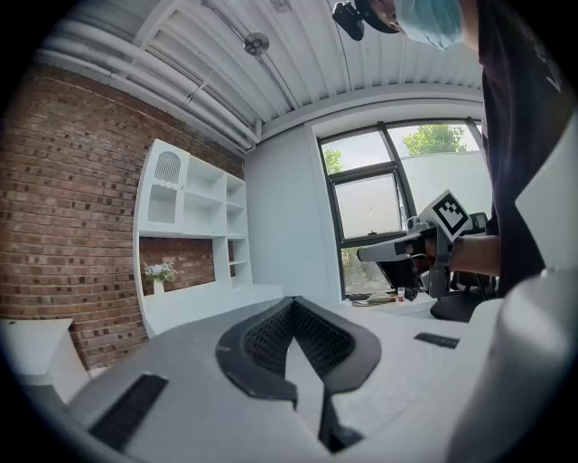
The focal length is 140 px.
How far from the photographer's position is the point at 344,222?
5.325ft

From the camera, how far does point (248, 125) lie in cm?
169.6

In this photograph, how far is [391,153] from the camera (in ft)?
4.402

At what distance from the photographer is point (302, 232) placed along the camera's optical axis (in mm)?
1496

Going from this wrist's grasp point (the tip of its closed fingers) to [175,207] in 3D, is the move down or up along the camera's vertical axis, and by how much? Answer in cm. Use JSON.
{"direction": "up", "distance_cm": 20.7}

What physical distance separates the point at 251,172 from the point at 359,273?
202.4 cm

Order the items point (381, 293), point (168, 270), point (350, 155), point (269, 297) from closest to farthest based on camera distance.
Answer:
point (168, 270)
point (269, 297)
point (381, 293)
point (350, 155)

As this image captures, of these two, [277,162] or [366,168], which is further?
[277,162]

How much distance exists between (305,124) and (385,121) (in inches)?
45.06

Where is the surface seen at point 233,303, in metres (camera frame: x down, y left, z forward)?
(0.520, 0.403, 0.858)

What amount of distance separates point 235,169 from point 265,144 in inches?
24.00

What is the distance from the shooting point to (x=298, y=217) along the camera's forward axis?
1536 millimetres

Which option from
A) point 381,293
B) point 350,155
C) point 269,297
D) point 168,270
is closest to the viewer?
point 168,270

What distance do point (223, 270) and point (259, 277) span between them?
0.573 meters

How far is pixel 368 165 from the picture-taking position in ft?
4.839

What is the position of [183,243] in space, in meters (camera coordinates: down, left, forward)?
(0.126, 0.973, 1.061)

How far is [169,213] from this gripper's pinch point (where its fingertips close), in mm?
1034

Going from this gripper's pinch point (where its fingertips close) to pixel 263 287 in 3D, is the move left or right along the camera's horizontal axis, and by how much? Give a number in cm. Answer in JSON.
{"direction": "left", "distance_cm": 27.1}

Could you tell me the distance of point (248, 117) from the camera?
1.590 meters

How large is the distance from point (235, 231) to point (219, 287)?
61.7 centimetres

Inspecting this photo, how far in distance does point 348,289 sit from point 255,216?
4.948 feet

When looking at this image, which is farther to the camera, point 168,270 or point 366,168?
point 366,168

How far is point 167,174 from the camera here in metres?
0.724

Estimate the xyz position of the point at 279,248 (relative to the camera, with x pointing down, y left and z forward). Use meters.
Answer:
(0.215, 0.128, 1.580)

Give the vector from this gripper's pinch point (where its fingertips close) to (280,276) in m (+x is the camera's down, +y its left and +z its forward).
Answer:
(0.487, 0.125, 1.431)

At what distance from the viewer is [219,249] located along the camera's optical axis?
47.62 inches
